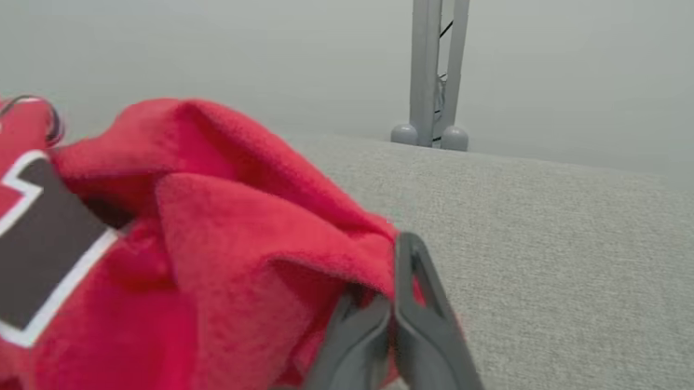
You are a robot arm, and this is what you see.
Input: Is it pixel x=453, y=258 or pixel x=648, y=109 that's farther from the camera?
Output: pixel x=648, y=109
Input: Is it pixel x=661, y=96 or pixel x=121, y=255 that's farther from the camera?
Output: pixel x=661, y=96
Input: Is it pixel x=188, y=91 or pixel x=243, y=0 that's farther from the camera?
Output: pixel x=188, y=91
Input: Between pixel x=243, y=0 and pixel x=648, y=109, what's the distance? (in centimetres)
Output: approx. 54.8 centimeters
